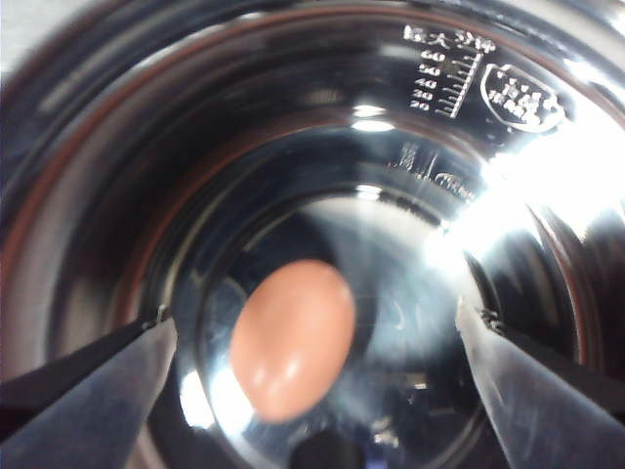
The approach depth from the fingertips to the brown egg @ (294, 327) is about 1.0 centimetres.
